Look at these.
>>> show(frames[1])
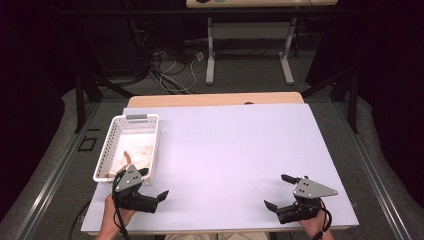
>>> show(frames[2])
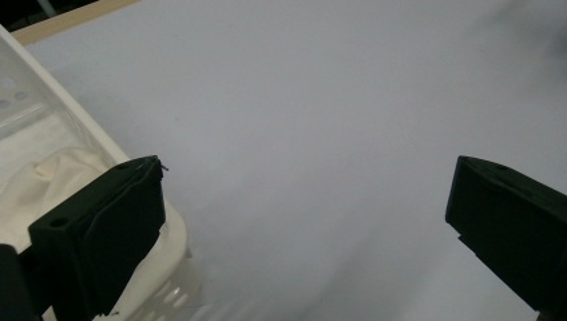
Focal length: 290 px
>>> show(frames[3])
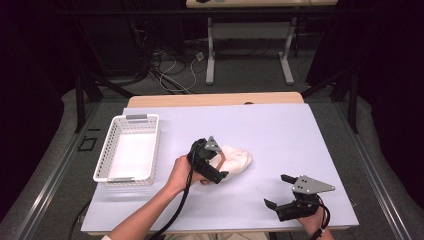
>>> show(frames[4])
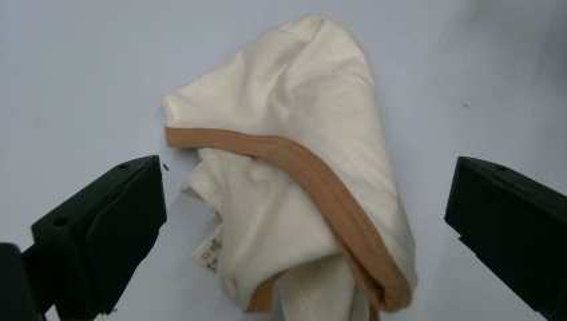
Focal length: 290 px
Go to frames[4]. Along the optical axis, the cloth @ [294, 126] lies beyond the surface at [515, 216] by 5.4 centimetres.
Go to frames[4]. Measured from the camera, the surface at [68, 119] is 18.2 centimetres away.
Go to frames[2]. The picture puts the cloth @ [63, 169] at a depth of 17.0 centimetres.
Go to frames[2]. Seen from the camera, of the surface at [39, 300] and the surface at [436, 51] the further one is the surface at [436, 51].
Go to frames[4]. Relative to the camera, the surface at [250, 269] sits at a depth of 9.1 centimetres.
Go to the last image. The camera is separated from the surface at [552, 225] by 5.9 centimetres.
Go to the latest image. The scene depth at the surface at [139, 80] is 19.2 centimetres.
